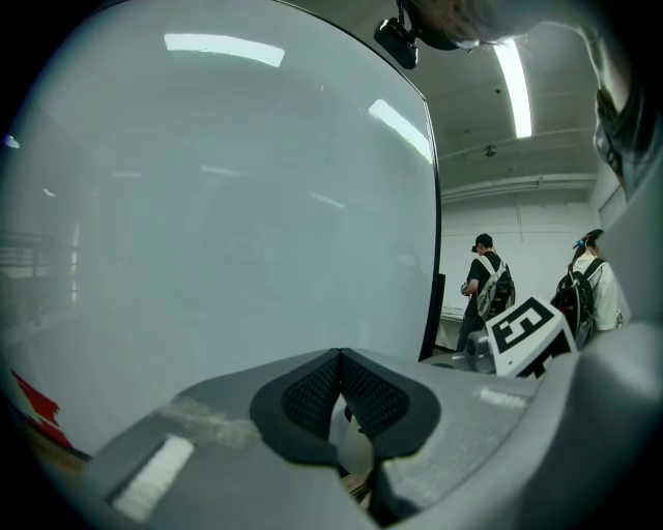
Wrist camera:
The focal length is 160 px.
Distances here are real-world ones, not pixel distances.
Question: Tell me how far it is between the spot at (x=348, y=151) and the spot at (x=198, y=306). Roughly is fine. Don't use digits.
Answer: Twenty-four centimetres.

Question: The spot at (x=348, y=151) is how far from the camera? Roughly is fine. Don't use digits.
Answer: Eighteen centimetres.

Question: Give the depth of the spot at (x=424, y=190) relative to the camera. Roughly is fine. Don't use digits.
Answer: Twenty-eight centimetres.

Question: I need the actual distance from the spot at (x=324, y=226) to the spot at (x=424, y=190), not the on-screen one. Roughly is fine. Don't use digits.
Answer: Twenty-five centimetres.

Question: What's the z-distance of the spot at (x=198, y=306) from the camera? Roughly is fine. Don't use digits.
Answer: Eleven centimetres.

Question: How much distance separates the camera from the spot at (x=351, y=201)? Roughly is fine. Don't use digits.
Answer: Nineteen centimetres.

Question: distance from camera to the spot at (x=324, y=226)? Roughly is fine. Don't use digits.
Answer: Seventeen centimetres.

